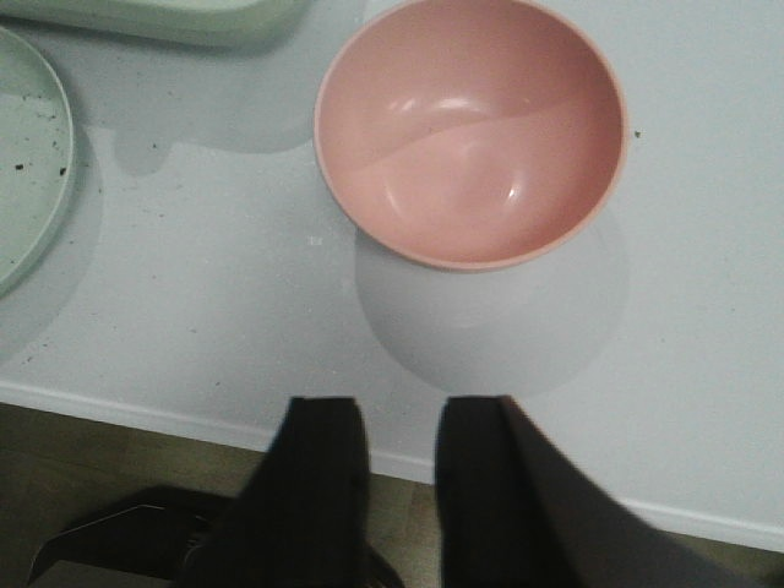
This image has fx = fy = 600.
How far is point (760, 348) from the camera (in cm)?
28.9
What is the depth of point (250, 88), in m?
0.340
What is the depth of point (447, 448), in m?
0.096
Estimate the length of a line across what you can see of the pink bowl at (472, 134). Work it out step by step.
Real size ≈ 14.0 cm
Opposite edges: (315, 134), (626, 134)
Size in pixels = 626 − 315 = 311 px
